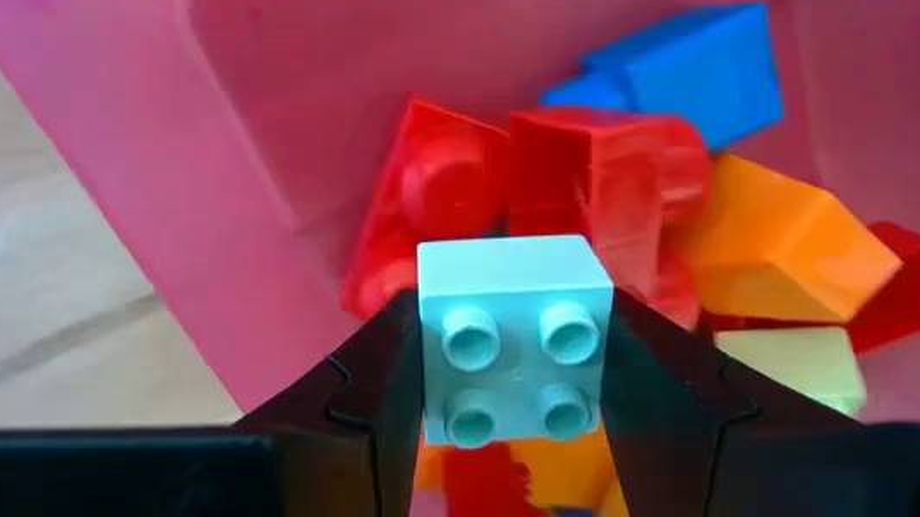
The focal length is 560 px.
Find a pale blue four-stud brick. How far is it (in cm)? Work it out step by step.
Pixel: (517, 335)
Edge pixels: (514, 237), (521, 438)
Apparent span = √((521 - 514)² + (438 - 237)²) = 201 px
Actual span ≈ 3.5 cm
Distance = focal length · actual span / apparent span = 560 · 3.5 / 201 = 9.8 cm
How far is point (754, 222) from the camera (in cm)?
13.1
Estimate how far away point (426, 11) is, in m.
0.154
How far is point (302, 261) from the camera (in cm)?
17.2
